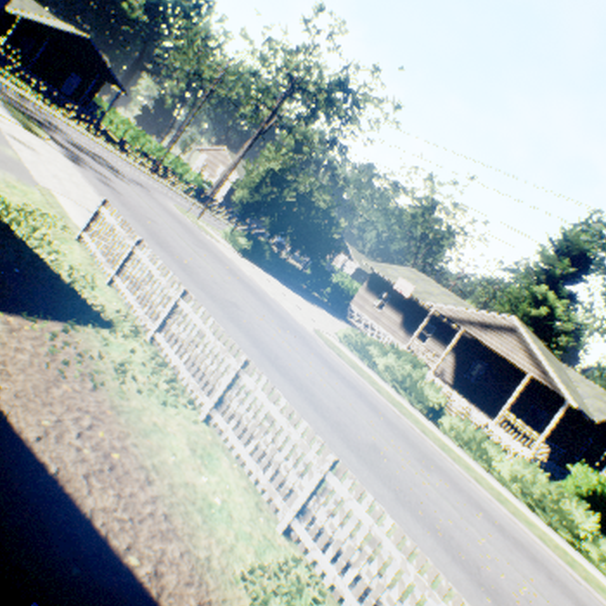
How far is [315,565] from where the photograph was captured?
7.40m

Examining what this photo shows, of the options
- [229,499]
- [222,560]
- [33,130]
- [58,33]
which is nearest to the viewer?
[222,560]

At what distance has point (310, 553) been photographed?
7506mm

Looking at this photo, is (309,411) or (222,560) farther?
(309,411)

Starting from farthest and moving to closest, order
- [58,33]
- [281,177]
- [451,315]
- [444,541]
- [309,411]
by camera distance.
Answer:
[58,33]
[281,177]
[451,315]
[309,411]
[444,541]

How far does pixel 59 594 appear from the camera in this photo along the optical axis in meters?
4.78

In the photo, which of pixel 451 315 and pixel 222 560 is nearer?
pixel 222 560

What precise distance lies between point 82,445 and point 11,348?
1958 millimetres

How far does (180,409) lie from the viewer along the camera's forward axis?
9419mm

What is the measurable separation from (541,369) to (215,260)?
18.5 meters

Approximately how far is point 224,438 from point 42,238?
7004mm

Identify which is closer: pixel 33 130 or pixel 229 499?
pixel 229 499

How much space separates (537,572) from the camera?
1403 cm

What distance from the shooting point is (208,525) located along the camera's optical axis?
6.95 meters

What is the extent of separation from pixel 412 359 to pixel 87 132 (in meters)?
31.3

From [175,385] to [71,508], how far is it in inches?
176

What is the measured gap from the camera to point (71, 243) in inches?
557

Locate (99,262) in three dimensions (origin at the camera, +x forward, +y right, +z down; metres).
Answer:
(13.67, -4.84, -1.02)

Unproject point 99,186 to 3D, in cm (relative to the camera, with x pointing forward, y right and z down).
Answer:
(2479, -884, -519)

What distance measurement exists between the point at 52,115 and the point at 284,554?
40535 millimetres

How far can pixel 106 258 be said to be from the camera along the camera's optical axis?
44.4ft

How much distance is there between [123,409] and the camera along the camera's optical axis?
822 cm

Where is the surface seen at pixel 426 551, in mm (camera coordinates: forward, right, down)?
(10635, 2386, 4707)
